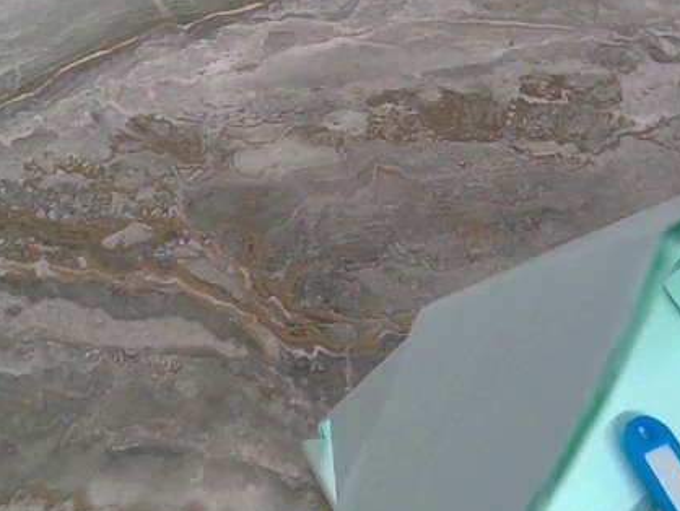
Query: Estimate the camera's range to the surface at (379, 253). (in metres) Tell me briefly.
Result: Around 0.233 m.
Query: Estimate the distance from the camera to the surface at (209, 238). (in metres) Tell me briefly.
Result: Around 0.228 m.
Query: What distance separates the surface at (239, 337) from the camera in metres? Tell me briefly.
Result: 0.212 m from the camera.
Query: From the camera's point of view, is the surface at (178, 301) more than 0.3 m away?
Result: No
Query: I need to know: is the surface at (625, 10) nearer the camera than the surface at (28, 38) is?
Result: No
Query: Report the depth value at the surface at (47, 510). (in metres) Tell me briefly.
Result: Maybe 0.183 m.
Query: In the actual world, the surface at (379, 253) is how far from the surface at (178, 301) in metres? Tell me briefly.
Result: Estimated: 0.072 m.
